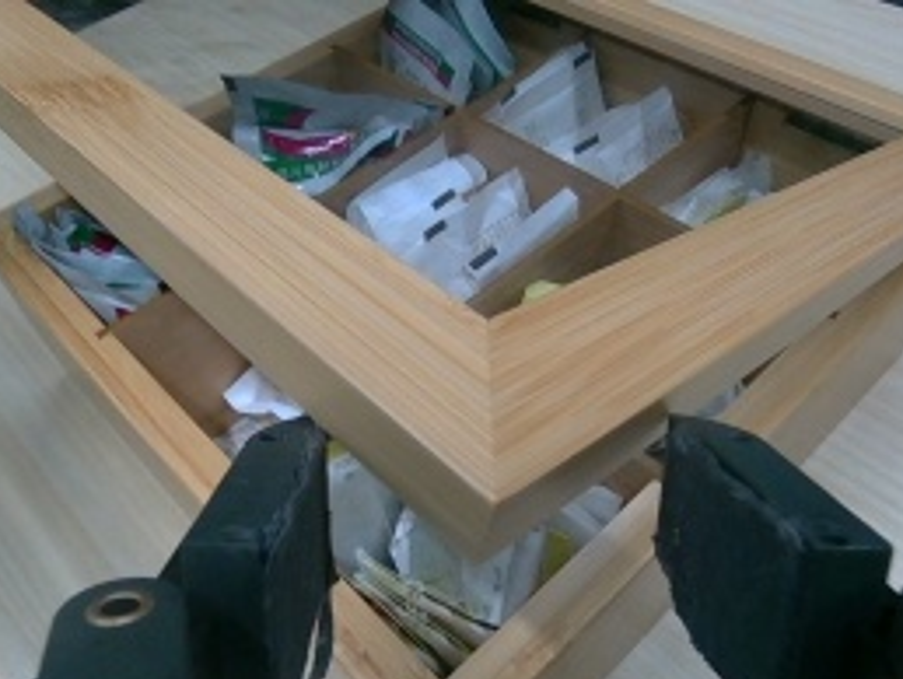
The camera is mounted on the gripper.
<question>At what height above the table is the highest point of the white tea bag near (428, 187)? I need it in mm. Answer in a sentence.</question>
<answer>Its top is 69 mm up.</answer>
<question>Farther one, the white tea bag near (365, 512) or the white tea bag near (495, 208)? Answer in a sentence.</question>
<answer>The white tea bag near (495, 208) is deeper.</answer>
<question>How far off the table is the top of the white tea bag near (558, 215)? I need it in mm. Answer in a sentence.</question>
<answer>It reaches 78 mm.</answer>
